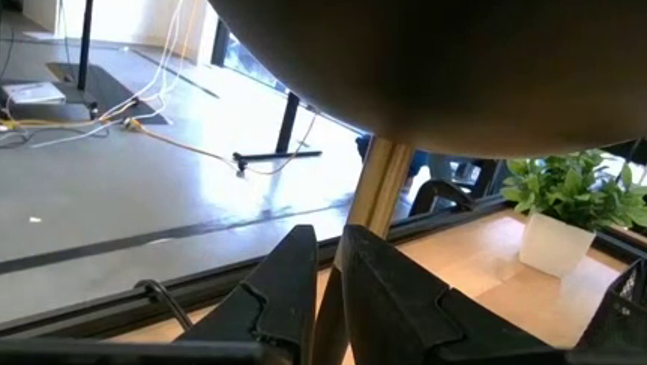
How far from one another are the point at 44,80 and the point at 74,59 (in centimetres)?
55.0

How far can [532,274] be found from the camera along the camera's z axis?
1.972ft

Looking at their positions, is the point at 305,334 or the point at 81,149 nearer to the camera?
the point at 305,334

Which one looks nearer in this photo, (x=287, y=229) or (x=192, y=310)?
(x=192, y=310)

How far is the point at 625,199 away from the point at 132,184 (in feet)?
7.505

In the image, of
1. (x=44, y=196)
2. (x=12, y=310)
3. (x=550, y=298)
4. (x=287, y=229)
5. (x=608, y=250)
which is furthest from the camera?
(x=287, y=229)

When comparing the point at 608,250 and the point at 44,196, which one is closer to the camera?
the point at 608,250

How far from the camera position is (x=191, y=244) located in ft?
6.881

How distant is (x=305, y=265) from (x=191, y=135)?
333.6 centimetres

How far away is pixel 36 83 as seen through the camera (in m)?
3.056

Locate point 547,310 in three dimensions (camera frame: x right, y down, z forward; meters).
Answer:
(0.229, 0.131, 0.528)

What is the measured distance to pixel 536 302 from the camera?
53.9 cm

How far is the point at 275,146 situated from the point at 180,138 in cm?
70.3

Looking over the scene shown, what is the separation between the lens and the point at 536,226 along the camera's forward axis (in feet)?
1.958

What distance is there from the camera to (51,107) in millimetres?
2874

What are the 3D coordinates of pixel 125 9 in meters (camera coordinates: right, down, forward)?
(-1.938, -1.687, 4.518)

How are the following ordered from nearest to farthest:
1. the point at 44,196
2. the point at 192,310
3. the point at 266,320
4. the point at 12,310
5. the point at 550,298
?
the point at 266,320
the point at 192,310
the point at 550,298
the point at 12,310
the point at 44,196

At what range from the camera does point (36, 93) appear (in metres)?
2.906

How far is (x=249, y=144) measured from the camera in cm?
343.4

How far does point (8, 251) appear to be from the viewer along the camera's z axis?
1.690 m

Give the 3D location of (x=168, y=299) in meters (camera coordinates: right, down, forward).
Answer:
(-0.104, 0.078, 0.320)

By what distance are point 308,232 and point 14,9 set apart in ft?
17.553

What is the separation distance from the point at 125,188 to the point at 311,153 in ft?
4.920
